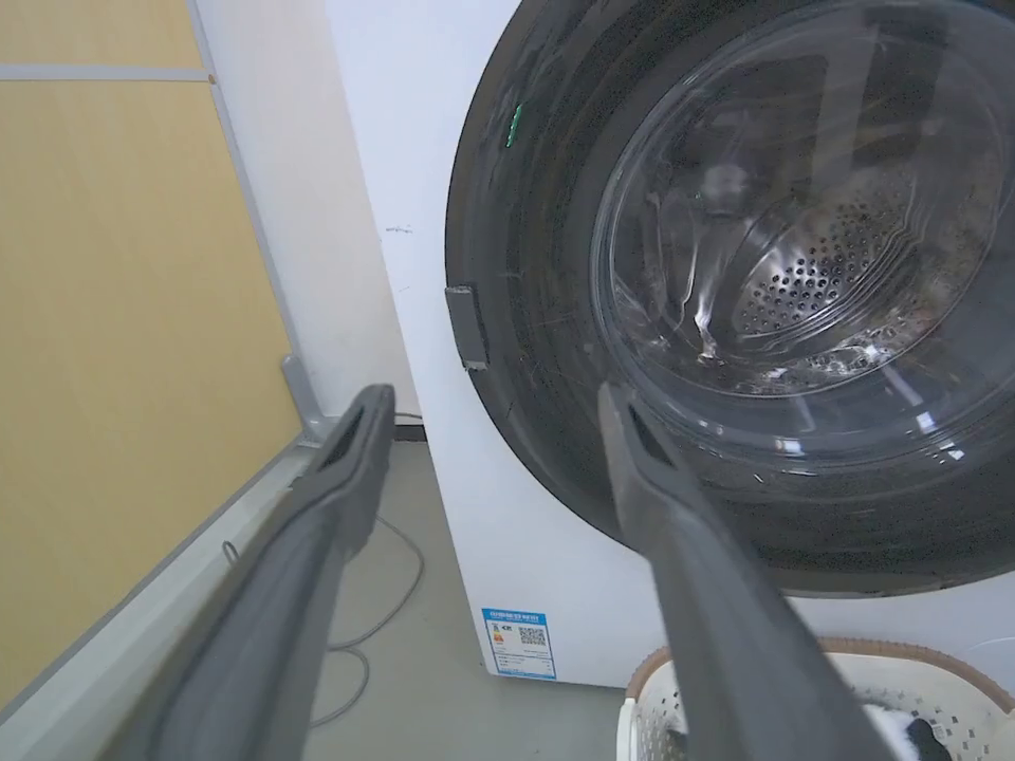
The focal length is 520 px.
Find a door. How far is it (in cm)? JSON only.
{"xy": [522, 316], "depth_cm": 37.4}
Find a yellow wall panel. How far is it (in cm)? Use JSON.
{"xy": [47, 316], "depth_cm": 65.6}
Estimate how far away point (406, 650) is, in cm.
70.3
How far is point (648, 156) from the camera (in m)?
0.342
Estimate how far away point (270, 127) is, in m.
0.929
